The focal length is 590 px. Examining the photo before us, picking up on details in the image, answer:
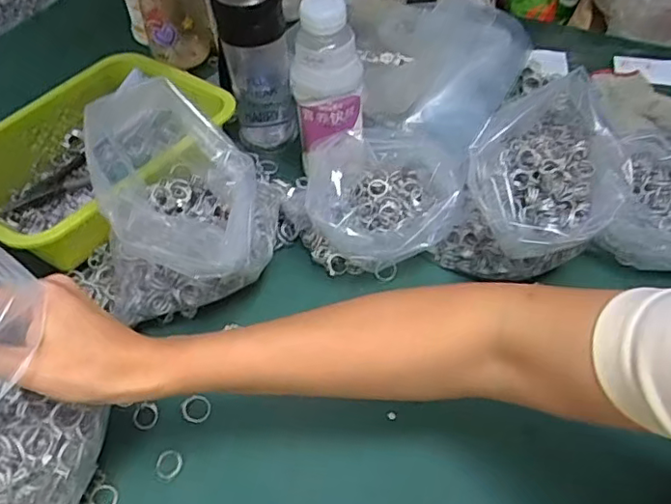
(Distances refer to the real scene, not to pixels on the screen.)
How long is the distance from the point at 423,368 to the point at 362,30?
1.886 ft

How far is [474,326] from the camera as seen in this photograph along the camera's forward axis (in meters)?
0.345

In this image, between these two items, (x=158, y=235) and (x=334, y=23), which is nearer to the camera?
(x=158, y=235)

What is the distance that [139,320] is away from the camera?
20.03 inches

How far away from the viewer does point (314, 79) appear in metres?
0.540

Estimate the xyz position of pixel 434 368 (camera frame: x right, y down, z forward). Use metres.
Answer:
(0.060, 0.070, 0.355)

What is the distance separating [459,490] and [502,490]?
0.030m

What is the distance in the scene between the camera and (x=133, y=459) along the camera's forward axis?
1.518 feet

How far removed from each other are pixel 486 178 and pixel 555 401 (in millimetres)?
233

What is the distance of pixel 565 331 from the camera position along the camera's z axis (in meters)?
0.324

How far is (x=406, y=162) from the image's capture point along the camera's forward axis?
580mm

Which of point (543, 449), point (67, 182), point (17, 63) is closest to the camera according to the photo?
point (543, 449)

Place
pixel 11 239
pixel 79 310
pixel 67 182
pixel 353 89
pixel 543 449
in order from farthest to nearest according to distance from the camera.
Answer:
pixel 67 182 → pixel 353 89 → pixel 11 239 → pixel 543 449 → pixel 79 310

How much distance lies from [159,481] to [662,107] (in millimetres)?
621

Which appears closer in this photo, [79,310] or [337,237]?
[79,310]

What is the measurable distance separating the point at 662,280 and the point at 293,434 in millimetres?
357

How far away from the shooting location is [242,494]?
44.0cm

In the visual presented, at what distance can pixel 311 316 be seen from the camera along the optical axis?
1.204 ft

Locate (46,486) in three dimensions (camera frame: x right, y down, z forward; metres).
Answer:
(-0.171, 0.139, 0.354)

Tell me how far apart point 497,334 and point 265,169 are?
1.298 ft

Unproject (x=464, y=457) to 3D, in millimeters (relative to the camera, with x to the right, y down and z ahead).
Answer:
(95, 151, 436)

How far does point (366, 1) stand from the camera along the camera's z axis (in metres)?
0.820

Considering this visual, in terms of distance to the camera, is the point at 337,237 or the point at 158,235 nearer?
the point at 158,235
